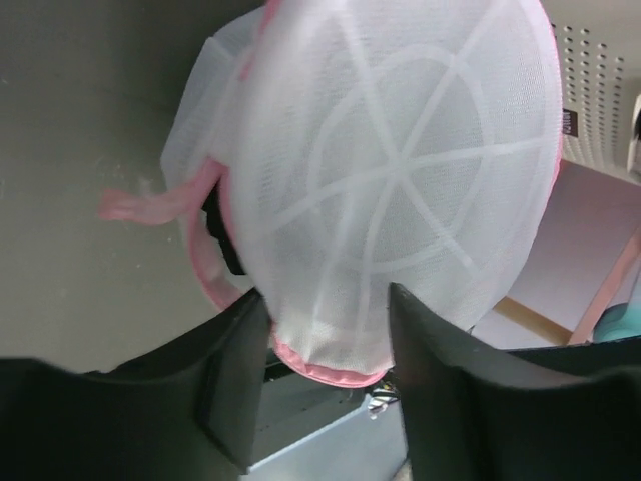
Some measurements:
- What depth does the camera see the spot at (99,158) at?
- 8 inches
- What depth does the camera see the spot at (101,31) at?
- 7 inches
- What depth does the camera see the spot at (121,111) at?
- 7 inches
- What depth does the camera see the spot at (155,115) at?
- 8 inches
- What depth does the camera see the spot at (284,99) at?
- 4 inches
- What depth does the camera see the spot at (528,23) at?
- 5 inches
